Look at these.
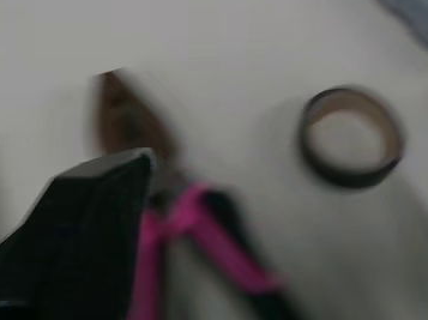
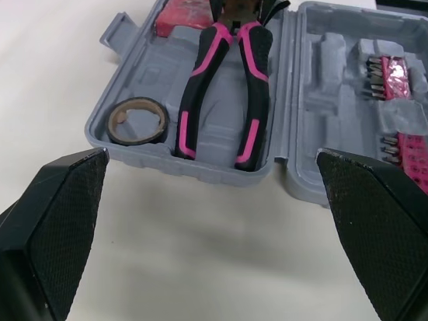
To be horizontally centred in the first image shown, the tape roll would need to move left.
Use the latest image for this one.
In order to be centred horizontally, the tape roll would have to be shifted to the right.
